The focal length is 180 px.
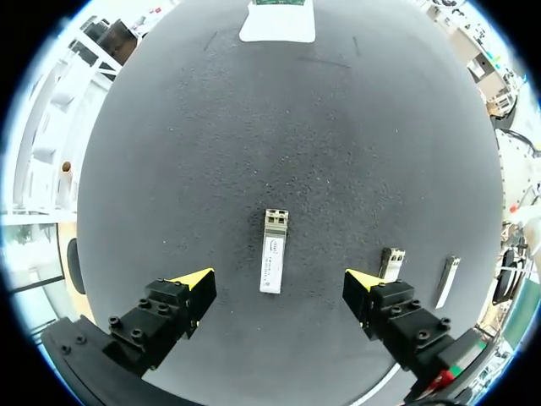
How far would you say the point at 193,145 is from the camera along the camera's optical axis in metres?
0.122

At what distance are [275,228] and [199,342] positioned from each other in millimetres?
133

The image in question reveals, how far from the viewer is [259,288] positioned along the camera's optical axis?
11.7 cm

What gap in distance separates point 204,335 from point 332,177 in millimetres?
168

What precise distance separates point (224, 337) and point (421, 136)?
0.832ft

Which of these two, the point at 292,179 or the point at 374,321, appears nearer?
the point at 374,321

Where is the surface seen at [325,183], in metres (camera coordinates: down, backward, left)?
(-0.016, -0.119, -0.032)

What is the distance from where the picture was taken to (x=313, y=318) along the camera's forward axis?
11.5 centimetres

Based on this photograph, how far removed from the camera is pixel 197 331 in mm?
117

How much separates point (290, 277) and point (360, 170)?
9.2cm

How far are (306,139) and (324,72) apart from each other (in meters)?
0.075

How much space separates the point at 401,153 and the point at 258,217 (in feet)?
0.420

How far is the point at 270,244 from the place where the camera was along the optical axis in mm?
111

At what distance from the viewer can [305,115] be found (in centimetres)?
12.1

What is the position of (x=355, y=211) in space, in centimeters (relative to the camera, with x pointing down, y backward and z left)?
(0.3, -11.8, -5.4)

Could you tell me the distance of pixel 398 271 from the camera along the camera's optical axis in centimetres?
10.6

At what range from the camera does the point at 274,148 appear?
121 mm

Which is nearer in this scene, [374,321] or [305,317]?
[374,321]

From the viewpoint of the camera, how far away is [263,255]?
0.369 feet

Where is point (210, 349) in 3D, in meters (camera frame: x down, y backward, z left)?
(0.132, -0.116, 0.063)

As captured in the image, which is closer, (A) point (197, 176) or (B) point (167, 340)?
(B) point (167, 340)
